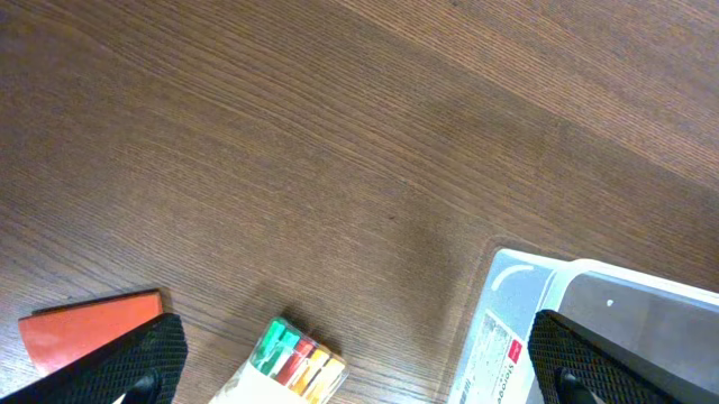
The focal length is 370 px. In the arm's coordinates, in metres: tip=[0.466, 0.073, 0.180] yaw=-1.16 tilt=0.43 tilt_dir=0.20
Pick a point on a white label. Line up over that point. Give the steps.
White label: at (495, 372)
Spot straight below the gripper: (336, 237)
Error right in the image ≈ 0.100 m
Error up in the image ≈ -0.078 m
Image right, in the arm's axes = (cos(yaw), sin(yaw)) = (cos(-1.16), sin(-1.16)) = (0.399, -0.917)
Image up, in the arm's axes = (-sin(yaw), cos(yaw)) = (0.917, 0.399)
Move = error right · image right + error up · image up = 0.100 · (0.399, -0.917) + (-0.078) · (0.917, 0.399) = (-0.032, -0.123) m
Goal = tip + move = (0.466, 0.073) + (-0.032, -0.123) = (0.434, -0.050) m
Distance to move = √((-0.032)² + (-0.123)²) = 0.127 m
Lined up to begin with (within 0.02 m)? 0.127 ≥ 0.02, so no
